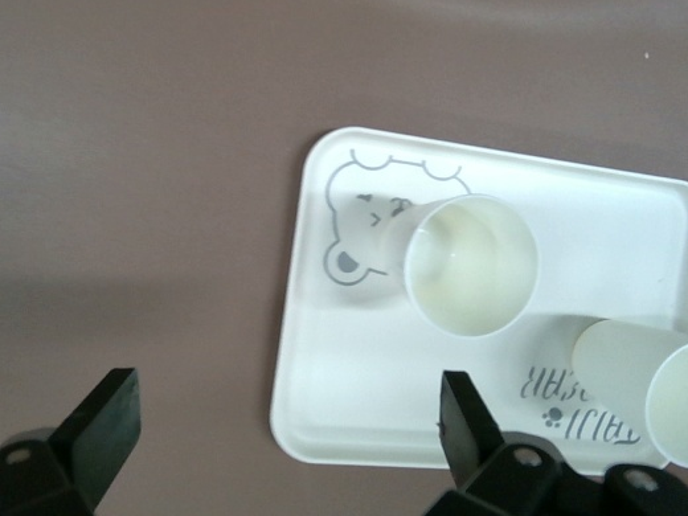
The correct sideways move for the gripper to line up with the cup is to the right.
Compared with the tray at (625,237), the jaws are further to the left in the image.
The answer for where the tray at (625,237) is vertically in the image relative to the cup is up.
